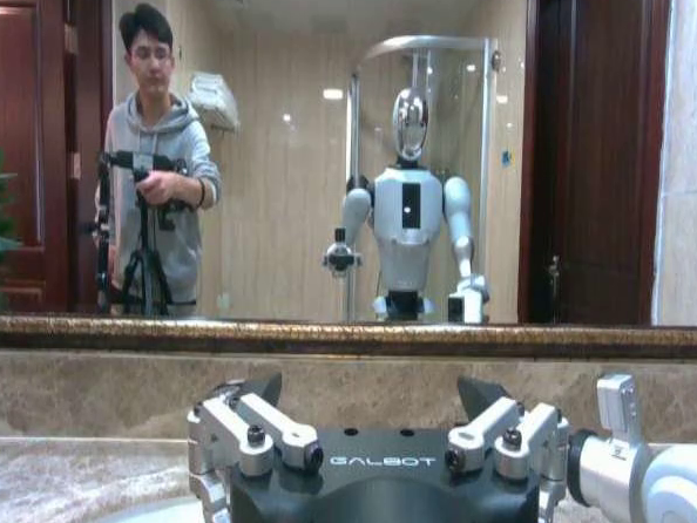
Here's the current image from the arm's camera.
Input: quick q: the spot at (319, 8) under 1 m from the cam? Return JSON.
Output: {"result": false}
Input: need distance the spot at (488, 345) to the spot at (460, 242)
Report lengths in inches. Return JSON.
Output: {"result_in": 15.2}
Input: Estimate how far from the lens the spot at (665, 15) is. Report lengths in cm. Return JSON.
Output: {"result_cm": 60.7}
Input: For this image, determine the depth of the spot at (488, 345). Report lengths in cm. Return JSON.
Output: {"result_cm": 42.4}
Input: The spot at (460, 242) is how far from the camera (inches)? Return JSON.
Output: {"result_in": 31.1}
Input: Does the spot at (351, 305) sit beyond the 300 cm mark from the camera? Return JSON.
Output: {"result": false}
